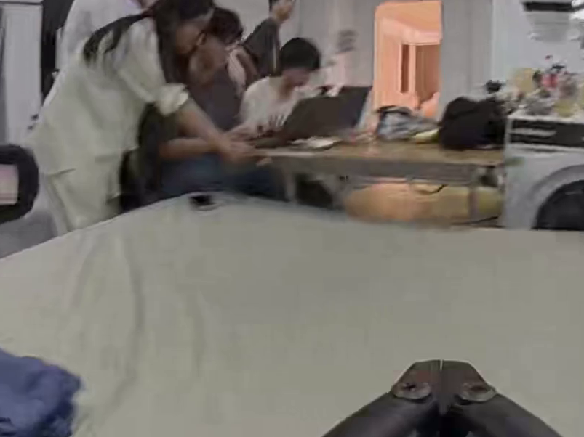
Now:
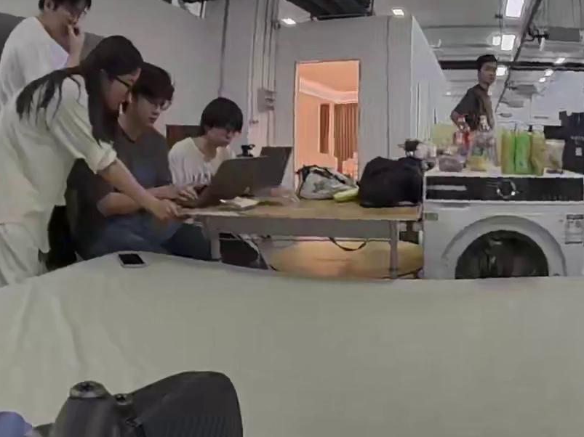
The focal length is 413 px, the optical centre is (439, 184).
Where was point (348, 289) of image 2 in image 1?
[424, 235]
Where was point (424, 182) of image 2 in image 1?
[508, 125]
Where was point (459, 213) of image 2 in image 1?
[543, 159]
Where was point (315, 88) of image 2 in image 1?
[396, 28]
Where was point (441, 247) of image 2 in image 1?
[522, 194]
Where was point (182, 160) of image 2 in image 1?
[257, 100]
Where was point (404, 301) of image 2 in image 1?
[480, 252]
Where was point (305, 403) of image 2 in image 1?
[370, 361]
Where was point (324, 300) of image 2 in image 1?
[399, 246]
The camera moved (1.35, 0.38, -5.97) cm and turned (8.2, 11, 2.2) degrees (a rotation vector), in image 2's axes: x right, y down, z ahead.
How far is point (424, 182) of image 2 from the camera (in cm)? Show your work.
Same point in image 1: (508, 125)
Lens distortion: small
Without the rotation = (508, 125) rotated by (-8.2, -11, -2.2) degrees = (427, 184)
Parallax in x = 427 − 424 = 3 px, too small to triangulate
Depth by eye ≈ 146.4 cm
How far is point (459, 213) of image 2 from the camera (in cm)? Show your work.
Same point in image 1: (543, 159)
Lens distortion: small
Without the rotation = (543, 159) rotated by (-8.2, -11, -2.2) degrees = (462, 216)
Parallax in x = 462 − 459 = 3 px, too small to triangulate
Depth by eye ≈ 145.3 cm
